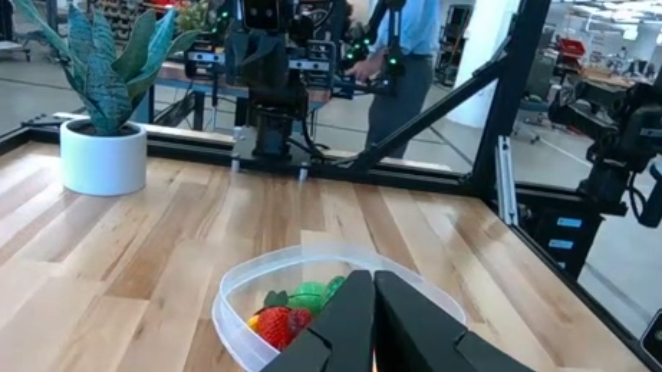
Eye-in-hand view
- Tell me the distance from the camera to the surface at 5,99. Use centimetres.
- Around 335.9 cm
- Give me the depth of the surface at 111,167. Use centimetres.
- Around 55.7 cm
- Measure the surface at 111,167 to the surface at 501,203, straight line. Use centimetres.
- Around 56.0 cm
